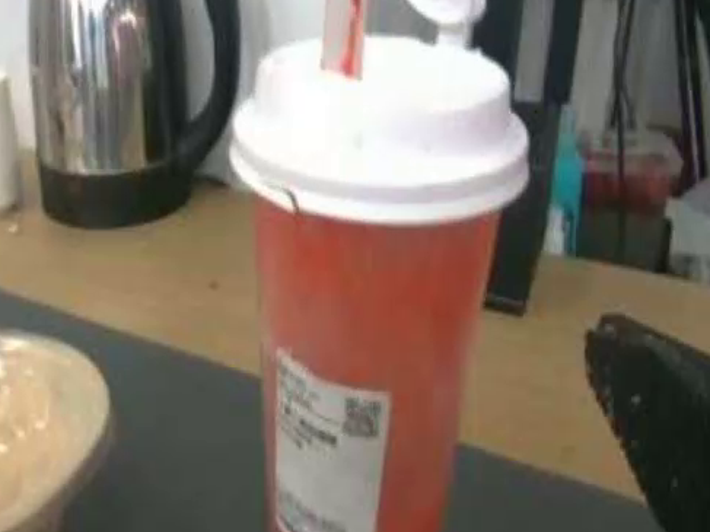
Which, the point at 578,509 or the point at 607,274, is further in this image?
the point at 607,274

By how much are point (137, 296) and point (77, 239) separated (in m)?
0.122

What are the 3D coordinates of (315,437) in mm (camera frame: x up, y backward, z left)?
(-41, -223, 13)

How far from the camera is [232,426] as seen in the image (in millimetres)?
425

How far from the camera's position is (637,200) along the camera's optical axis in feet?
3.689

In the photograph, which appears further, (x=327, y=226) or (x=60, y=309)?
(x=60, y=309)

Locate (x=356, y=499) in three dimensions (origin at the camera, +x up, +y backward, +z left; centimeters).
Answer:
(-5.6, -22.8, 0.0)

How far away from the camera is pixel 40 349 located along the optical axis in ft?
1.120

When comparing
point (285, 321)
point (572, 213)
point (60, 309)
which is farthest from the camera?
point (572, 213)

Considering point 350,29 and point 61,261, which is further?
point 61,261

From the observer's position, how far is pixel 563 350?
0.522 m

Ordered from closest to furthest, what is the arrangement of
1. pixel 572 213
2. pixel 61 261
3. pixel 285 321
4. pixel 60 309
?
pixel 285 321 < pixel 60 309 < pixel 61 261 < pixel 572 213

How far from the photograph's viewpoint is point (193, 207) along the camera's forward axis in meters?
0.695

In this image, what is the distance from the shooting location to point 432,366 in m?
0.216

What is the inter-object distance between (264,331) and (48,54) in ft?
1.578

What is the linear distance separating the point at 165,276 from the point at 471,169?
426 mm

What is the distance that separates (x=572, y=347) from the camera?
0.526 meters

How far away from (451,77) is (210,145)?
492 mm

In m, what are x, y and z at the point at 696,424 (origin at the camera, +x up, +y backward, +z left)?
(-0.017, -0.105, -0.046)

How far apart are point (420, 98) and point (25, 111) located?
780 millimetres

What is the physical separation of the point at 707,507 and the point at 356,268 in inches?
4.22

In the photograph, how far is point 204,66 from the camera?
70.5cm

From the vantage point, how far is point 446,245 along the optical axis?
200 millimetres
